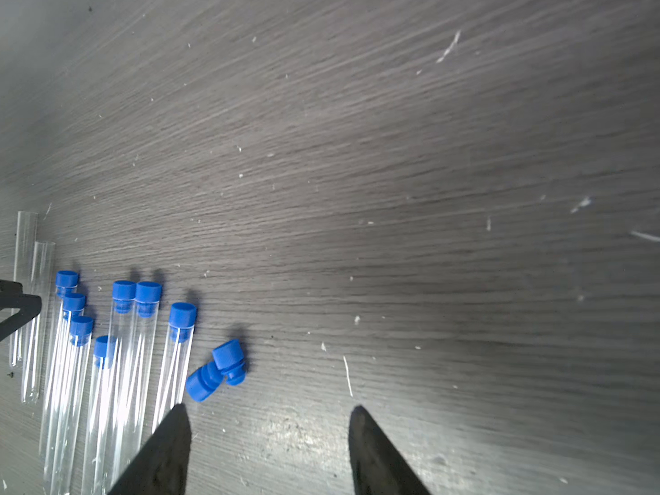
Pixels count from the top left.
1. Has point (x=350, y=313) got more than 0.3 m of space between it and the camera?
No.
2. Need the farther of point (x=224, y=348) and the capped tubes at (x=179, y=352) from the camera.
The capped tubes at (x=179, y=352).
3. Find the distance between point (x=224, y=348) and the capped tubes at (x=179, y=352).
0.053 m.
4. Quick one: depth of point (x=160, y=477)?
0.059 m.
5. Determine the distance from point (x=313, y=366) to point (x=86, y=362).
0.220 m.
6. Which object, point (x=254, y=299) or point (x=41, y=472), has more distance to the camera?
Point (x=41, y=472).
